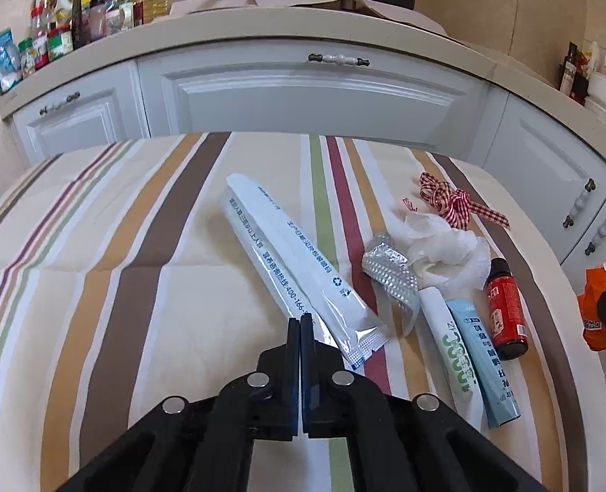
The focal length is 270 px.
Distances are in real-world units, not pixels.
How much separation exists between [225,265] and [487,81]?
0.728 meters

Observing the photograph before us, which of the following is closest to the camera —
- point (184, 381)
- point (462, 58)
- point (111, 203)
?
point (184, 381)

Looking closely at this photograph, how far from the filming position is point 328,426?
0.060 meters

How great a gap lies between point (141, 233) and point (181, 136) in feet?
0.613

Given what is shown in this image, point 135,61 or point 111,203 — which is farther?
point 135,61

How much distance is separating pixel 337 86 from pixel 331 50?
0.265 ft

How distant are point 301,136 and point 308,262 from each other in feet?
0.714

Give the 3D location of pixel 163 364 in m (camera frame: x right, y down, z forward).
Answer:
(-0.070, 0.059, 0.114)

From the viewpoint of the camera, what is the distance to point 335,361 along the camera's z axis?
0.275 ft

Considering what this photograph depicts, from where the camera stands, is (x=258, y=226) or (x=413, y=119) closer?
(x=258, y=226)

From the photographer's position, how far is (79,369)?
0.101 metres

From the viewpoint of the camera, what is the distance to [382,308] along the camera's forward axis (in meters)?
0.147

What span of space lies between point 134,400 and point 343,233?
0.167 meters

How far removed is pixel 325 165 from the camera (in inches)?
10.21

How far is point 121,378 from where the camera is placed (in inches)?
4.09

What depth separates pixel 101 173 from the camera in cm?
24.4

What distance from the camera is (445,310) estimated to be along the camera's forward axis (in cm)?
13.1

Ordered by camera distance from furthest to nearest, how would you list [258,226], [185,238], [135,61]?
[135,61], [185,238], [258,226]

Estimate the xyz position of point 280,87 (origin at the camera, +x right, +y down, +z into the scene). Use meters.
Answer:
(-0.043, -0.311, 0.463)

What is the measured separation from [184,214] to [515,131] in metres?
0.694

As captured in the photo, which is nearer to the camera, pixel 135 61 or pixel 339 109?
pixel 135 61

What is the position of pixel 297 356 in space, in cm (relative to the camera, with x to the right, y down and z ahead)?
(-0.2, 3.7, 8.6)

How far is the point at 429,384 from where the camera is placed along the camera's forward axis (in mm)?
115
